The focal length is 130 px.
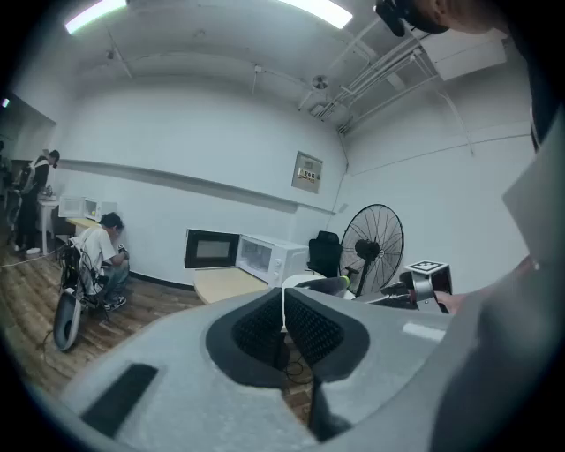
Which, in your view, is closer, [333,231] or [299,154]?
[299,154]

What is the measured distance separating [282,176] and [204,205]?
1096 millimetres

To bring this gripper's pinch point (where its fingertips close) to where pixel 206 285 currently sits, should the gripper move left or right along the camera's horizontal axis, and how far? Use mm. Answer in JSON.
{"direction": "left", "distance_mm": 393}

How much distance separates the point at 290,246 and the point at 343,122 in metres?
2.480

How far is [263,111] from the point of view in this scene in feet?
5.228

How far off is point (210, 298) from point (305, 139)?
2218mm

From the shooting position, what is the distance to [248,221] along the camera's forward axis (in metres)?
1.755

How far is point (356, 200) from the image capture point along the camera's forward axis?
1789 mm

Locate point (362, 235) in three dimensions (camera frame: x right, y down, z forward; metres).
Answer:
(0.745, 0.105, 1.113)

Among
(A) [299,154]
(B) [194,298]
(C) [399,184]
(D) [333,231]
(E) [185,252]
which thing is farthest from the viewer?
(D) [333,231]

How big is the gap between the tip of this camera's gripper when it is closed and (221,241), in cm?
83.9

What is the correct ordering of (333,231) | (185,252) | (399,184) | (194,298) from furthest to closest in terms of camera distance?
(333,231) > (194,298) > (399,184) > (185,252)

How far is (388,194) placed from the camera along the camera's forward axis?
4.397ft

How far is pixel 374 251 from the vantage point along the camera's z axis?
3.202 ft

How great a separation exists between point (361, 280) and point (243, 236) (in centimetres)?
114.7

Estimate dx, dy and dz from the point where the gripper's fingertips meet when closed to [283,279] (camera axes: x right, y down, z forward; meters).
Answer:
(0.006, 0.250, 0.584)

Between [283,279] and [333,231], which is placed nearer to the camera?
[283,279]

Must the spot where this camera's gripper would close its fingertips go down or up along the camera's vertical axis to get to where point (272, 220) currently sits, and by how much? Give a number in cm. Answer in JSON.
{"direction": "up", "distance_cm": 10.5}

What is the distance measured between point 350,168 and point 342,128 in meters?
0.789

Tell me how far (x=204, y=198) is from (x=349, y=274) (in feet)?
6.914

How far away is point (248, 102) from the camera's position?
151.3 centimetres

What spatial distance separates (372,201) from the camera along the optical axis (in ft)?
5.087

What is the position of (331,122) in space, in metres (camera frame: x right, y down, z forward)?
(0.903, -1.832, 1.972)

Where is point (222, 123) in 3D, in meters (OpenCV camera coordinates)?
(-0.773, -1.338, 1.435)

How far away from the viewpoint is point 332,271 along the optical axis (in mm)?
1829

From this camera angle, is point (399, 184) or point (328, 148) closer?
point (399, 184)

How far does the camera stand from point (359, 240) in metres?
1.100
